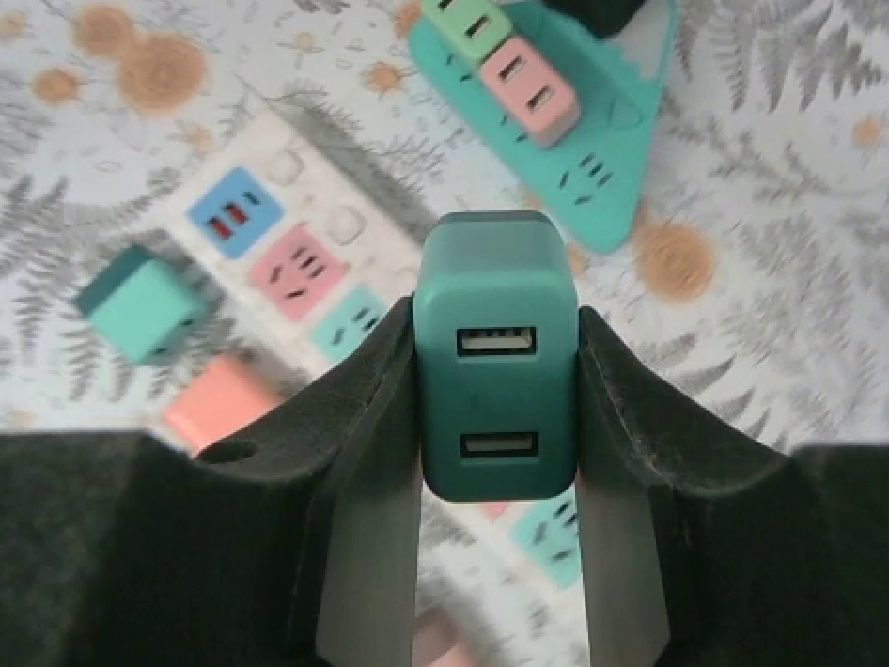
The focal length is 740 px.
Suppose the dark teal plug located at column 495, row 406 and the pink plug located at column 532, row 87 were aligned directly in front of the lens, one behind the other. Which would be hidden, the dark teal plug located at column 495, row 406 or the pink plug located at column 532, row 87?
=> The pink plug
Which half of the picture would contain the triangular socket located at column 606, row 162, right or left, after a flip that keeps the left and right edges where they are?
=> Right
